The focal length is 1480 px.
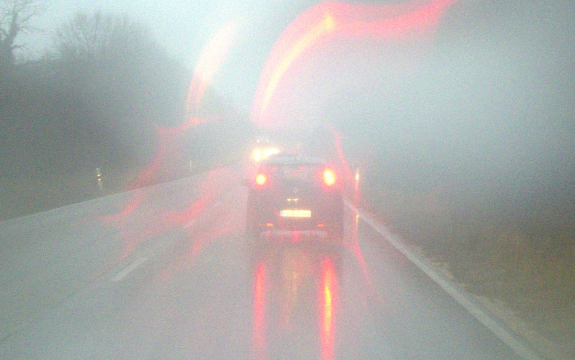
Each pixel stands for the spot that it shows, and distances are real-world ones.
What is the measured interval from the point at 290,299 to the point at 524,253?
4932 mm

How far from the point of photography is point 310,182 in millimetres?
24341

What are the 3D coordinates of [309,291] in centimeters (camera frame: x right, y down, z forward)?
(36, 181, 2416)

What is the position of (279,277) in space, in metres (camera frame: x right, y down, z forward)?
(-0.12, 1.58, 24.23)

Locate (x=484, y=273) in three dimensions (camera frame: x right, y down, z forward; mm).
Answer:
(2508, 1177, 18871)

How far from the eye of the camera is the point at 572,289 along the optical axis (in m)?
15.8

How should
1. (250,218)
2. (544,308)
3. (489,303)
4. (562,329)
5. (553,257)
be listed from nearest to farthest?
(562,329), (544,308), (489,303), (553,257), (250,218)

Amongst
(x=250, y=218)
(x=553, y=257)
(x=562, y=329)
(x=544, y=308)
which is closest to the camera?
(x=562, y=329)

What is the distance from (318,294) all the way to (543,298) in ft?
30.9

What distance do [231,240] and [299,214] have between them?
1191 mm

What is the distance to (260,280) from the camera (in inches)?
951

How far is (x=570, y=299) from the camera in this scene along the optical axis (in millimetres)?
15106

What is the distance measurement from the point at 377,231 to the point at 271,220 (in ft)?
5.79

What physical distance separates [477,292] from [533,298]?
154 cm

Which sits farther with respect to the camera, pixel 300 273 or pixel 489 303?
pixel 300 273

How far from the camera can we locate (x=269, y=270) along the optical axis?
79.5 feet

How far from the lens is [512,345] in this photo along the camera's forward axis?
39.7ft

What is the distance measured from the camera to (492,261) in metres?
19.3

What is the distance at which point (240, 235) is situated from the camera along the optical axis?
2423cm

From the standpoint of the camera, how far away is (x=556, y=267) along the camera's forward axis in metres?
17.8

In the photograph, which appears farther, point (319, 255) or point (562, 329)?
point (319, 255)

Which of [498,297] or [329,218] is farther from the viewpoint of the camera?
[329,218]

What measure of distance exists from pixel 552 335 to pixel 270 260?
465 inches
